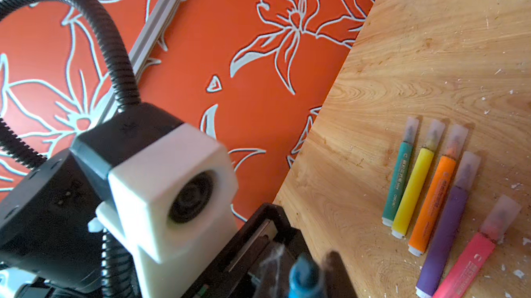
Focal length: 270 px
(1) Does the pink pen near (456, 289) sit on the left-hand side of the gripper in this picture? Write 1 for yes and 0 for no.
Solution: 0
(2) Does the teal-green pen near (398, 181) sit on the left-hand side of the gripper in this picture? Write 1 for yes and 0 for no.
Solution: 0
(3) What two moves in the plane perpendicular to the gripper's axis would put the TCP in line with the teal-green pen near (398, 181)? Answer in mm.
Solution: right 117 millimetres and down 126 millimetres
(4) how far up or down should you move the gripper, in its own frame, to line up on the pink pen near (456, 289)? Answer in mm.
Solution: down 131 millimetres
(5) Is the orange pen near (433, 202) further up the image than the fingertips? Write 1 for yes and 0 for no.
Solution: 1
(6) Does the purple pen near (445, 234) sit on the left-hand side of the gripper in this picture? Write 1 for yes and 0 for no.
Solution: 0
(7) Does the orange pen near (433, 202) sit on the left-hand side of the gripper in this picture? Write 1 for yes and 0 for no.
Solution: 0
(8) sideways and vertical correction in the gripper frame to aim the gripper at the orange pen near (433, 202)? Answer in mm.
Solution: right 133 millimetres and down 108 millimetres
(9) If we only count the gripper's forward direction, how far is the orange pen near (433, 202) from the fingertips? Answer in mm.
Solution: 140 millimetres
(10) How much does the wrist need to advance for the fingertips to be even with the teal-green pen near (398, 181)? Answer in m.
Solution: 0.193 metres
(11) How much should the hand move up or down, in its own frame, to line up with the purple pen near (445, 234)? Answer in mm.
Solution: down 116 millimetres
